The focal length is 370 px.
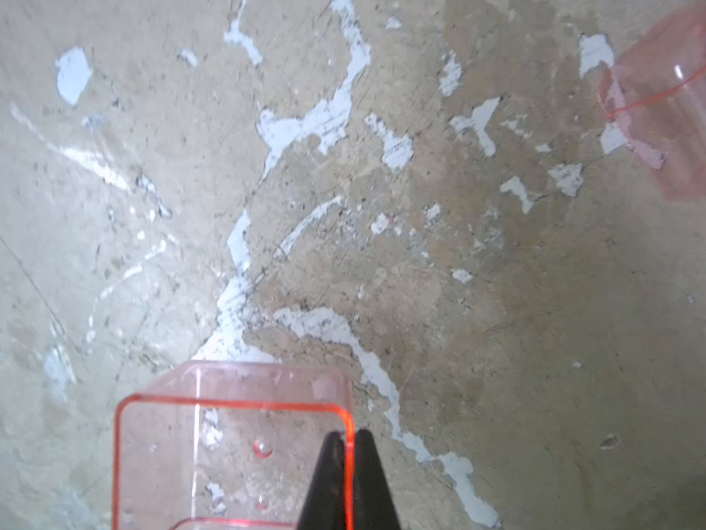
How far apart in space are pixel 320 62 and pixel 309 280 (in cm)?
7.7

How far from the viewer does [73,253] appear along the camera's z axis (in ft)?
0.424

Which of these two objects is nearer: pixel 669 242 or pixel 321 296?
pixel 321 296

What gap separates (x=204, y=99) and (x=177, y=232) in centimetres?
4.7

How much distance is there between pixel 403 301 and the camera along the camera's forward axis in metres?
0.150

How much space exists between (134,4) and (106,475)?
0.161 meters

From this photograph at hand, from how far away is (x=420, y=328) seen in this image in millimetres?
152

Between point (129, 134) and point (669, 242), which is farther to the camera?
point (669, 242)

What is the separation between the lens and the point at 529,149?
0.496ft

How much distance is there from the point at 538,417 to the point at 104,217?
0.621 ft

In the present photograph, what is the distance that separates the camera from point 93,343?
0.134m

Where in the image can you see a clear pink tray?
[219, 454]

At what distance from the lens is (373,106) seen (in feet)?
0.457

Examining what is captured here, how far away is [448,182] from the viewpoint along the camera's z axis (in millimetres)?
147

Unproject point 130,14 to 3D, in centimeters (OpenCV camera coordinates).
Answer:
(-7.9, -8.2, 12.3)

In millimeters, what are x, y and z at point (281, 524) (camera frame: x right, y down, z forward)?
(-29, 95, 151)

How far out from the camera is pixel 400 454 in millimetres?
157

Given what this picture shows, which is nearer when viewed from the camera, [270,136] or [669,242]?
[270,136]
